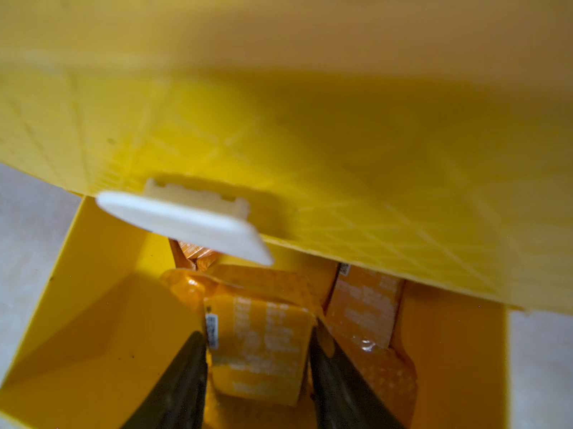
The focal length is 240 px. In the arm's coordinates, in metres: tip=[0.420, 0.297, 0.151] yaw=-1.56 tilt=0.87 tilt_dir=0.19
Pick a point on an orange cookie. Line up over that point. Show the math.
Orange cookie: pixel (258, 349)
Where the gripper would land: (259, 343)
Offset right in the picture ~ 0.004 m
Offset up in the picture ~ 0.000 m
Picture right, in the arm's axes = (cos(yaw), sin(yaw)) = (cos(-1.56), sin(-1.56)) = (0.011, -1.000)
Picture up, in the arm's axes = (-sin(yaw), cos(yaw)) = (1.000, 0.011)
Move = offset right * picture right + offset up * picture up = 0.004 * (0.011, -1.000) + 0.000 * (1.000, 0.011) = (0.000, -0.004) m
New position = tip + move = (0.420, 0.297) + (0.000, -0.004) = (0.420, 0.293) m
Distance to move = sqrt(0.000**2 + (-0.004)**2) = 0.004 m
Lined up before the move (within 0.02 m)? 0.004 < 0.02, so yes
